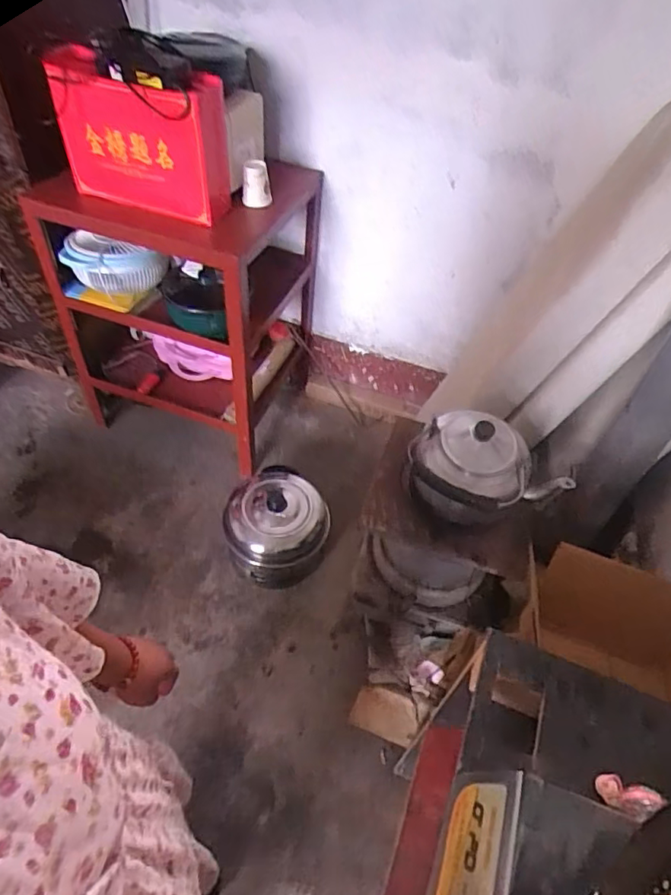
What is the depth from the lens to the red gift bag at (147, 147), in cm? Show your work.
Opposite edges: (59, 131), (226, 131)
Actual span parallel to the image plane ≈ 38.0 cm
Span in pixels = 226 − 59 = 167 px
Focal length ≈ 560 px
Distance from the camera = focal length × actual span / span in pixels = 560 × 38.0 / 167 = 127.4 cm
